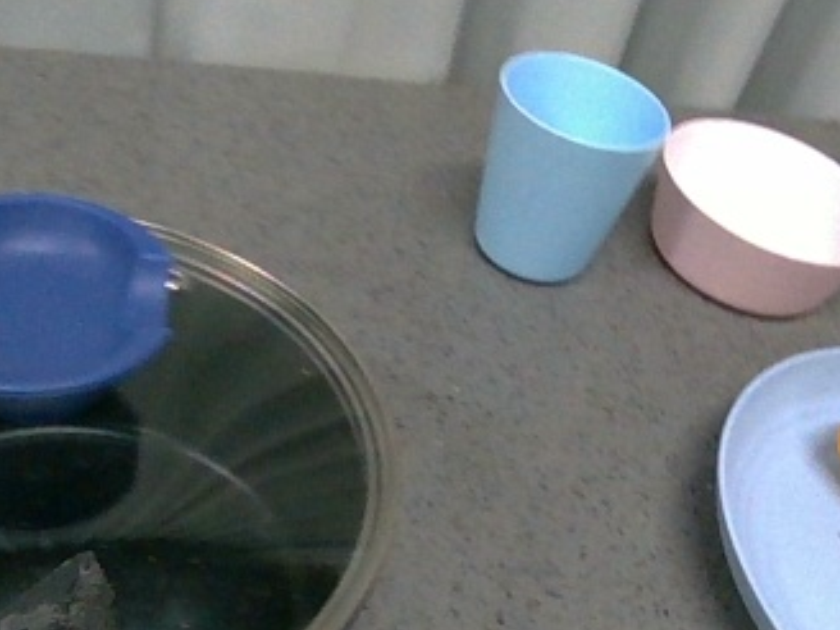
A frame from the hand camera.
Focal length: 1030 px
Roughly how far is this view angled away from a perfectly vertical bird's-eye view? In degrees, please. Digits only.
52
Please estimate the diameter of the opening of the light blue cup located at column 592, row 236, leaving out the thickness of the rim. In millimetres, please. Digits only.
72
